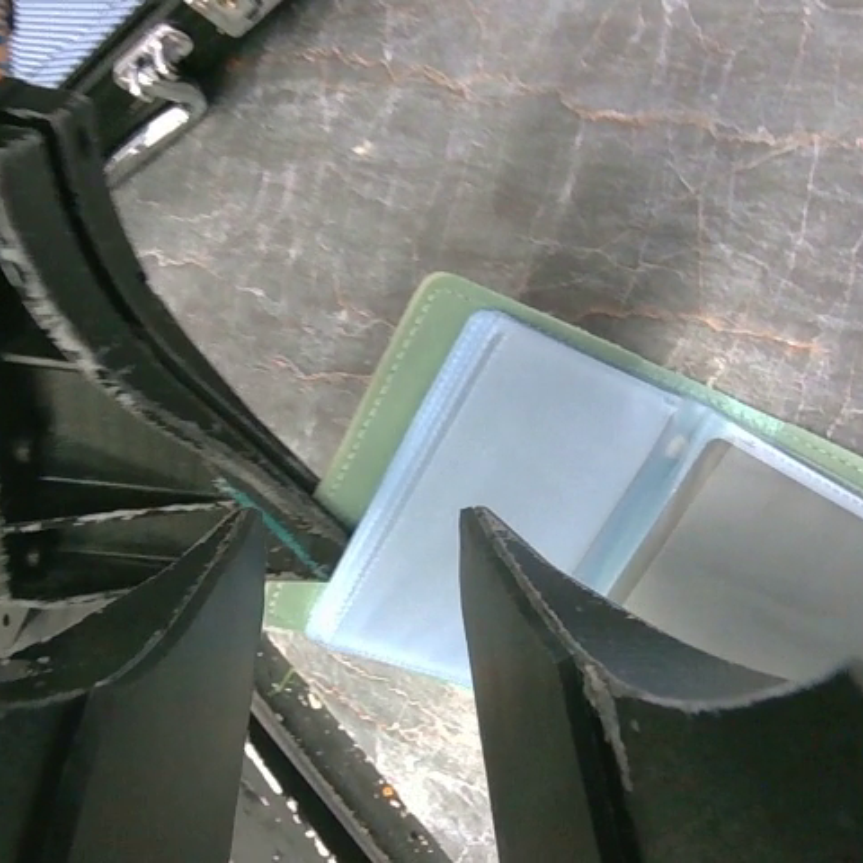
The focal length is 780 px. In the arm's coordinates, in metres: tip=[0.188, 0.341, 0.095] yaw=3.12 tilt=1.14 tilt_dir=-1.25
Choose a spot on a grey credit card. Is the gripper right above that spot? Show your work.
Grey credit card: pixel (766, 576)
Going straight down, the gripper lands at: (543, 529)
Gap right in the image ≈ 0.056 m
Gap up in the image ≈ -0.011 m
Image right, in the arm's axes = (cos(yaw), sin(yaw)) = (cos(3.12), sin(3.12)) = (-1.000, 0.022)
Image up, in the arm's axes = (-sin(yaw), cos(yaw)) = (-0.022, -1.000)
Move = gap right × image right + gap up × image up = 0.056 × (-1.000, 0.022) + (-0.011) × (-0.022, -1.000) = (-0.056, 0.012) m
Target = tip + move = (0.188, 0.341) + (-0.056, 0.012) = (0.132, 0.353) m
Distance to move = √((-0.056)² + 0.012²) = 0.057 m
Lined up (within 0.02 m)? 0.057 ≥ 0.02, so no
